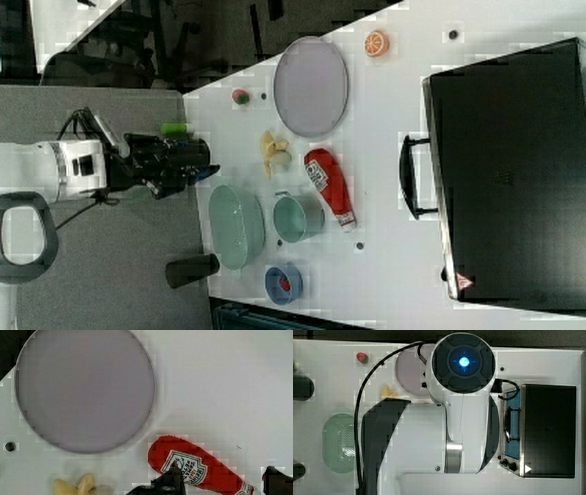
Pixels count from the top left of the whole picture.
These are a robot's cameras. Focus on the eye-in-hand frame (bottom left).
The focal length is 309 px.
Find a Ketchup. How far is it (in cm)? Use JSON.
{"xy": [200, 470], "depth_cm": 52.4}
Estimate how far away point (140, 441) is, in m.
0.552
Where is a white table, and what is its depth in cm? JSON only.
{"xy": [259, 381], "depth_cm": 55.8}
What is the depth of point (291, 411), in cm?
55.6
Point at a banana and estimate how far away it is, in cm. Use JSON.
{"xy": [74, 492], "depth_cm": 53.8}
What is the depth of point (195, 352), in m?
0.562
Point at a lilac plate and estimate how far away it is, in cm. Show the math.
Position in the image: (85, 381)
Edges: (15, 383), (154, 383)
Apparent size = 154 - 15 = 139 px
Actual size ≈ 23.5 cm
Depth = focal length · actual size / apparent size = 309 · 23.5 / 139 = 52.2 cm
